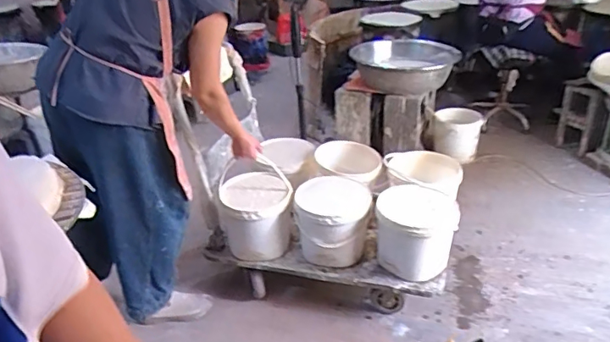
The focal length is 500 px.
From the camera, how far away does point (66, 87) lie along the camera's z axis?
138.6cm

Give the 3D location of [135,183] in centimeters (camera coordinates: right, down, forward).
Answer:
(-50.1, 3.6, 148.3)

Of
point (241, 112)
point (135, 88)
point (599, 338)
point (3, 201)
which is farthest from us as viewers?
point (241, 112)

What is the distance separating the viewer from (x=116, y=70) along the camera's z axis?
133.1 centimetres

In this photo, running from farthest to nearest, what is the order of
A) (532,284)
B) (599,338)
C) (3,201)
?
1. (532,284)
2. (599,338)
3. (3,201)

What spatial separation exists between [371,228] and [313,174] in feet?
1.03

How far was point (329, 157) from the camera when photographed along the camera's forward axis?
201.6 centimetres

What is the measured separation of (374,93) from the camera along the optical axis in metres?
2.81

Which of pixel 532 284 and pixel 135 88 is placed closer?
pixel 135 88

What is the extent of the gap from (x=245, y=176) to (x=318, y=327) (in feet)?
2.05

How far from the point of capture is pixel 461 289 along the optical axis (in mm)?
1970

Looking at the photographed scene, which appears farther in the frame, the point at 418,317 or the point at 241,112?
the point at 241,112

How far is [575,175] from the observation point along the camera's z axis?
2.63 meters

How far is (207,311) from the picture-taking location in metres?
1.87

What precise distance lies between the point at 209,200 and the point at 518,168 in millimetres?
1718

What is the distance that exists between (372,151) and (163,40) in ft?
3.16

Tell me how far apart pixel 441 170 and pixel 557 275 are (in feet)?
2.10

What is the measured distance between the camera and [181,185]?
5.271ft

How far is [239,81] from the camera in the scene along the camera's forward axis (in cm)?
220.0

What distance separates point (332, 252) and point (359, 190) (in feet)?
0.79

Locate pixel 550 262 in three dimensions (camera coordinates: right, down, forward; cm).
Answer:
(100.5, 37.7, 206.0)

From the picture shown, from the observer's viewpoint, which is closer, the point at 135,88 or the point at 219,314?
the point at 135,88

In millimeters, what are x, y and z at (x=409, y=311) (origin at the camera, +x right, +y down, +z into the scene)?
(387, 518, 1858)
